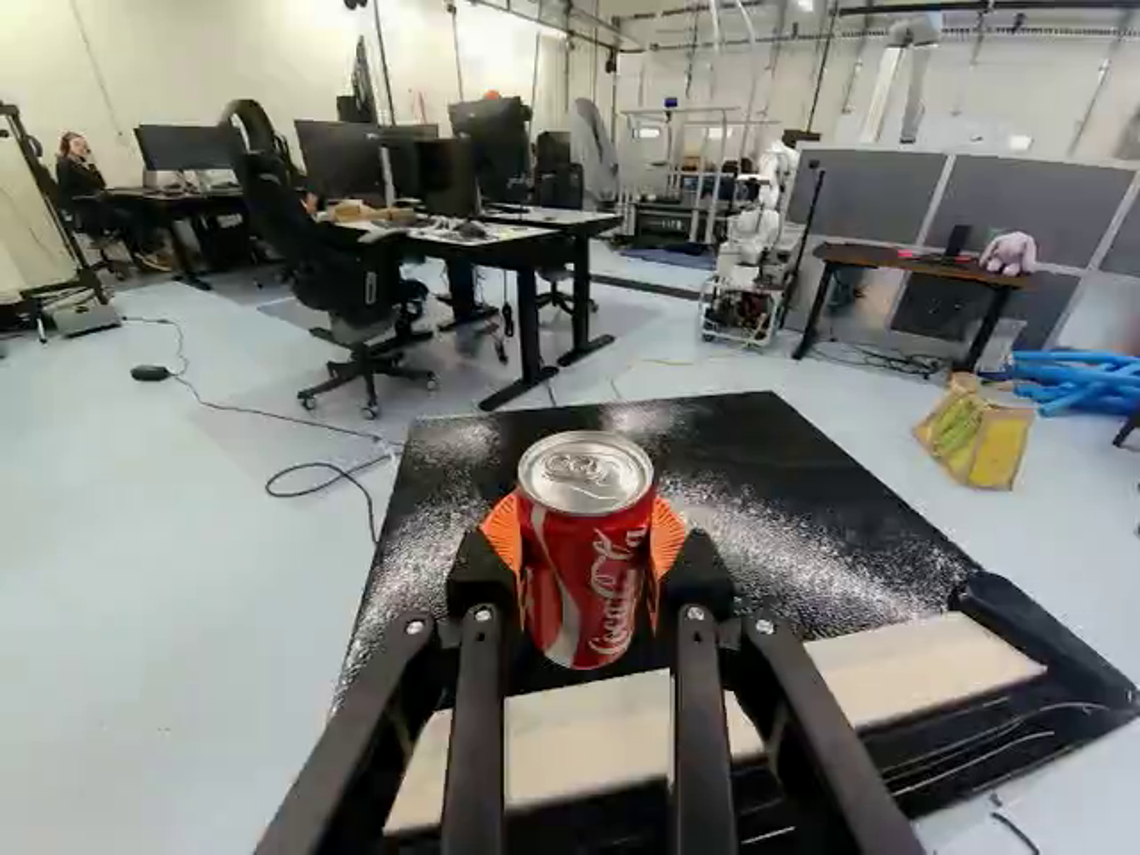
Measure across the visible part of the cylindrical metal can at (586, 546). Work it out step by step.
Real size ~ 11.2 cm
Edge pixels: (586, 431), (586, 668)
Size in the image = 668 - 431 = 237 px
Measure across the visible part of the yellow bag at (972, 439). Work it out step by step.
Real size ~ 33.3 cm
Edge pixels: (953, 475), (993, 402)
Size in the image = sqrt((993 - 953)**2 + (475 - 402)**2) = 83 px
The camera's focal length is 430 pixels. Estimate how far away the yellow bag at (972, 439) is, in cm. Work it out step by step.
Distance from the camera = focal length * real size / size in the image = 430 * 33.3 / 83 = 172.5 cm
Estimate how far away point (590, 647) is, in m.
0.193
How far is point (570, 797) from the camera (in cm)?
20.8
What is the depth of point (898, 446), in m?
1.967
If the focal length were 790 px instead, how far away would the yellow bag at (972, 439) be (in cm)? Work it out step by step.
Distance from the camera = focal length * real size / size in the image = 790 * 33.3 / 83 = 317.0 cm
